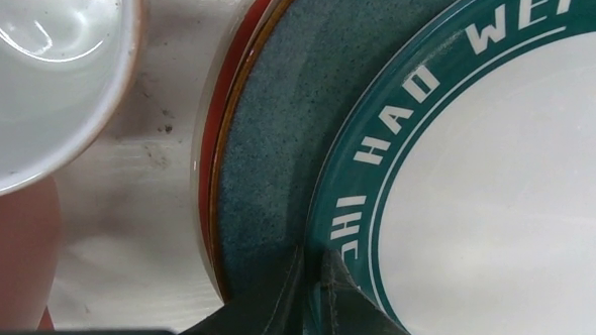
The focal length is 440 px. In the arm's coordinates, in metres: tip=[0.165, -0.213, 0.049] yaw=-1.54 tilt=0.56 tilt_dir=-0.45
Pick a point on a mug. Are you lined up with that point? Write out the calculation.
Mug: at (4, 70)
Going straight down, the gripper lands at: (290, 209)
Gap right in the picture ≈ -0.093 m
Gap up in the picture ≈ 0.060 m
Picture right, in the arm's axes = (cos(yaw), sin(yaw)) = (cos(-1.54), sin(-1.54)) = (0.031, -1.000)
Picture up, in the arm's axes = (-sin(yaw), cos(yaw)) = (1.000, 0.031)
Move = gap right · picture right + gap up · picture up = -0.093 · (0.031, -1.000) + 0.060 · (1.000, 0.031) = (0.057, 0.095) m
Goal = tip + move = (0.165, -0.213) + (0.057, 0.095) = (0.222, -0.118) m
Length of the move = √(0.057² + 0.095²) = 0.111 m
Lined up (within 0.02 m)? 0.111 ≥ 0.02, so no
